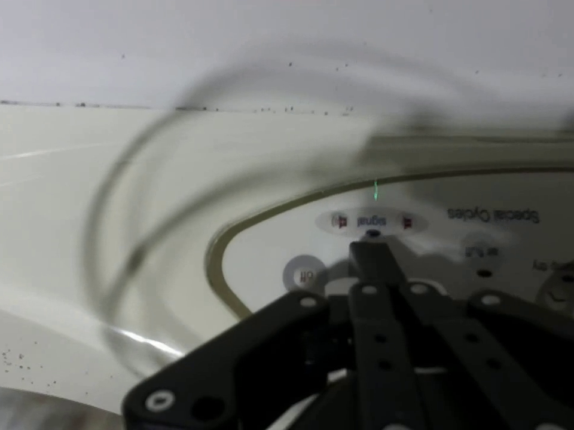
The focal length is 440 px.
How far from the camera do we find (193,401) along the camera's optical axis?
8.5cm

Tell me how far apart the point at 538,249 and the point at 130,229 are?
173mm

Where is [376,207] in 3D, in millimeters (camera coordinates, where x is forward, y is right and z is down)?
(190, 39, -3)

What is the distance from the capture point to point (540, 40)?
0.186 meters

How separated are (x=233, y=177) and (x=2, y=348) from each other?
0.423 ft

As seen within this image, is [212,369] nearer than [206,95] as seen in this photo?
Yes

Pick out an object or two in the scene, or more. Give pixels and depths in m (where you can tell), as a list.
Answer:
- pale round button (339, 288)
- signal button (373, 221): 0.187 m

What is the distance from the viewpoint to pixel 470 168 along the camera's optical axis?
7.89 inches

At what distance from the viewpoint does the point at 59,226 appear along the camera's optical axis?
179 mm

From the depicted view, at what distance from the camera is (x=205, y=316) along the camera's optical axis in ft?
0.561

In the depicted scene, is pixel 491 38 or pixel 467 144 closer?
pixel 491 38

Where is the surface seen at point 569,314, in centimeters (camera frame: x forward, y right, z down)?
(17.9, 11.6, 4.1)

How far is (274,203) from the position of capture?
18.9cm

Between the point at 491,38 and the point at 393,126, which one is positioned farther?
the point at 393,126

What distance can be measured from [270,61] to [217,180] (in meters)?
0.057

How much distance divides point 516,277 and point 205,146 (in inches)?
5.72

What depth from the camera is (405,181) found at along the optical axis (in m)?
0.195

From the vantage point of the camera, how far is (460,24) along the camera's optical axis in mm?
181
